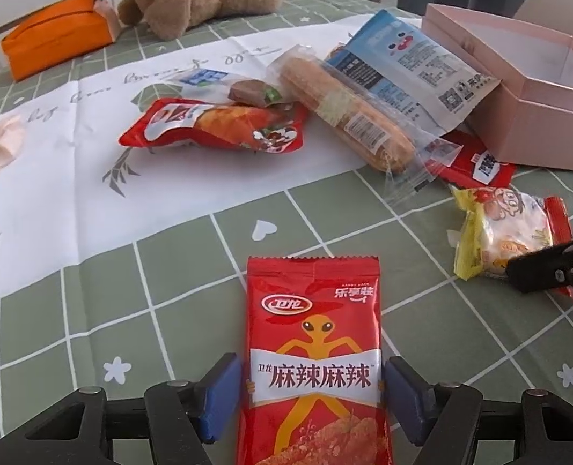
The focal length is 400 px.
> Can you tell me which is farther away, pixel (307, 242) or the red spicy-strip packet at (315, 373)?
That would be pixel (307, 242).
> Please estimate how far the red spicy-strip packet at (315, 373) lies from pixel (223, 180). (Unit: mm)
~143 mm
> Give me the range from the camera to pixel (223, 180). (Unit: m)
Estimated at 0.251 m.
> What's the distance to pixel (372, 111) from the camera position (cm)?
Roughly 24.6 cm.
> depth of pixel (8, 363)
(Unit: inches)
Around 6.5 in.
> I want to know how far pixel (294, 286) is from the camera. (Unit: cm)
18.1 cm, roughly.
